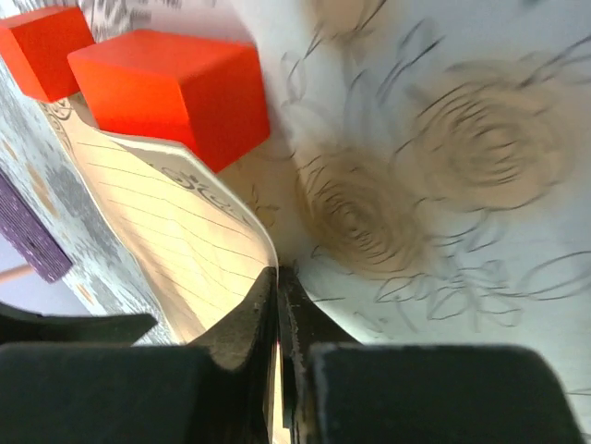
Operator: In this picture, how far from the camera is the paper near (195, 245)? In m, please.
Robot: about 0.179 m
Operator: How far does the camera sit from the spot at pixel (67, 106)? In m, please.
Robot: about 0.174 m
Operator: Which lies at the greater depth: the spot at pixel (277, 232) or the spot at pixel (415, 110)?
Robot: the spot at pixel (277, 232)
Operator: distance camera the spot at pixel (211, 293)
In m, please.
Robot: about 0.204 m
